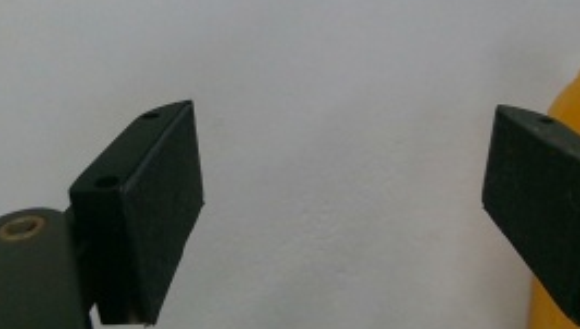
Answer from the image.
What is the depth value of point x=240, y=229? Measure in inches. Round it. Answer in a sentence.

The range from the camera to point x=240, y=229 is 7 in.

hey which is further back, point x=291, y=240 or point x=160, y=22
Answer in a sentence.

Checking point x=291, y=240 against point x=160, y=22, the farther from the camera turns out to be point x=160, y=22.

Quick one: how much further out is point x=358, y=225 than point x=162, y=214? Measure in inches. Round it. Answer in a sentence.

With point x=162, y=214 set to zero depth, point x=358, y=225 sits at 4 in.

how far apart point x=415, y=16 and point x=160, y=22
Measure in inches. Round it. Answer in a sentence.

The distance separating point x=415, y=16 and point x=160, y=22 is roughly 5 in.

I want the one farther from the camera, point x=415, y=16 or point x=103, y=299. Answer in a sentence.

Of point x=415, y=16 and point x=103, y=299, the one farther from the camera is point x=415, y=16.

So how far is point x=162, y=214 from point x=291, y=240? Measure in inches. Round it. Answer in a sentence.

The straight-line distance between point x=162, y=214 and point x=291, y=240 is 4 in.

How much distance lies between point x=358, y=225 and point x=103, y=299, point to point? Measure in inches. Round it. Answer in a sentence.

Between point x=358, y=225 and point x=103, y=299, the distance is 5 in.

